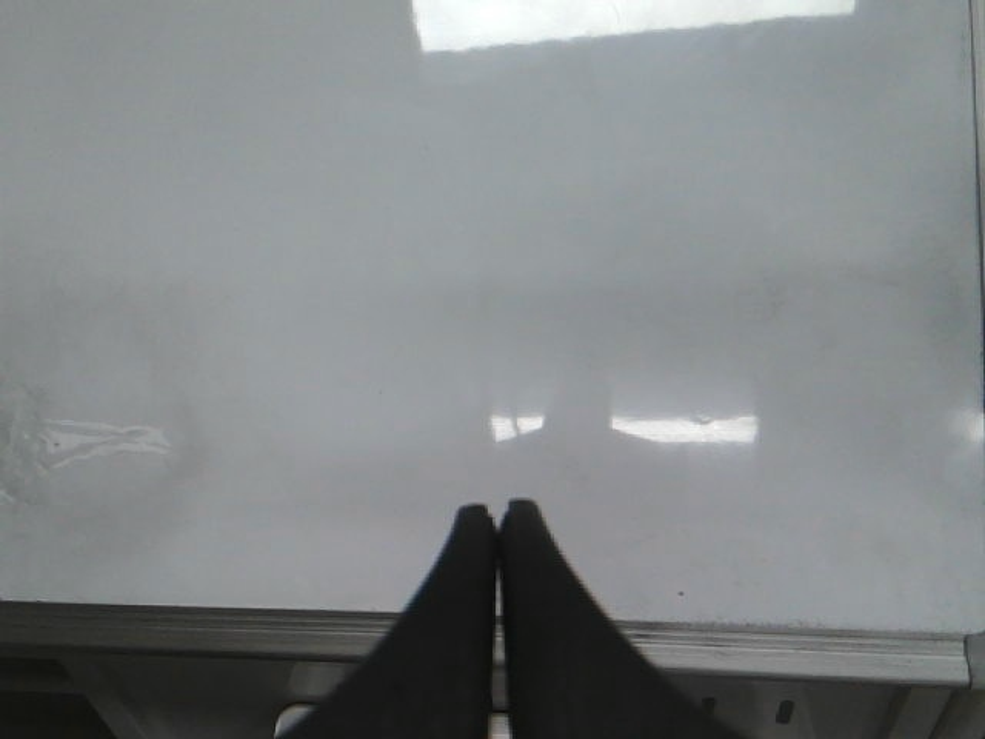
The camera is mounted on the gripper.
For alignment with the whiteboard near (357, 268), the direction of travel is left.
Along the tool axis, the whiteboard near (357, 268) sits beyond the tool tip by 21.1 centimeters.
